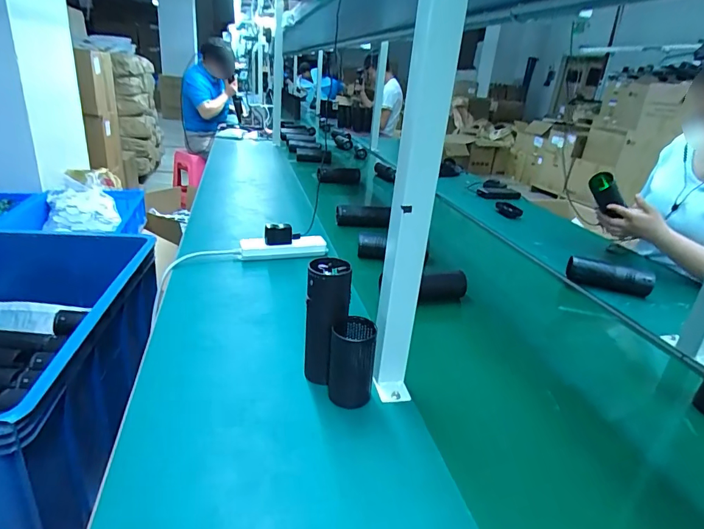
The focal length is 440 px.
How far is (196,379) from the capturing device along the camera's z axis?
587 mm

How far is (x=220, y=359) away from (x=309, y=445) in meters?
0.21

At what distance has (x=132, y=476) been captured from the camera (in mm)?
443

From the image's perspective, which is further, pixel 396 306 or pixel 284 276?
pixel 284 276

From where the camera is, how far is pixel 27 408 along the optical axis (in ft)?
1.63

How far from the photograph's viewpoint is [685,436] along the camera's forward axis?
2.054ft

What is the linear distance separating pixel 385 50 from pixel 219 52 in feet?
3.06

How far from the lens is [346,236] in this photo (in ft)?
4.00

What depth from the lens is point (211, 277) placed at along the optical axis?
834mm

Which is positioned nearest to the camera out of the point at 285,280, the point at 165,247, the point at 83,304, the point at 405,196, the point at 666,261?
the point at 405,196

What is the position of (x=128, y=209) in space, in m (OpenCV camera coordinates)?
(-0.937, -0.231, 1.832)

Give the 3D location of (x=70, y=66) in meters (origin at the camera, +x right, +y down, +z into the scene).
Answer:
(-1.289, -0.907, 2.003)

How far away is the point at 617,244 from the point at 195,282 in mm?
1089

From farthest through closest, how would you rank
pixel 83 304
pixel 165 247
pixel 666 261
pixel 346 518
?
pixel 165 247 → pixel 666 261 → pixel 83 304 → pixel 346 518

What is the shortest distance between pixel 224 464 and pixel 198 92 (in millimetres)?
2551

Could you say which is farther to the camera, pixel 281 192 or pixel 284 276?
pixel 281 192

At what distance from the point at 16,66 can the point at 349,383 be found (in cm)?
185.0

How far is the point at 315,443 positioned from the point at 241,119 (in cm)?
247.6

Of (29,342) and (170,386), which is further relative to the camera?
(29,342)

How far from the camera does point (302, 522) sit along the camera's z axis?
0.40 meters

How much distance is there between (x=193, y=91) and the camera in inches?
102.66

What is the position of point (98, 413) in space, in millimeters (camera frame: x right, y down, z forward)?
(-415, 244, 717)

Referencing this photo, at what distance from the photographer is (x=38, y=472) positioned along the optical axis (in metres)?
0.58
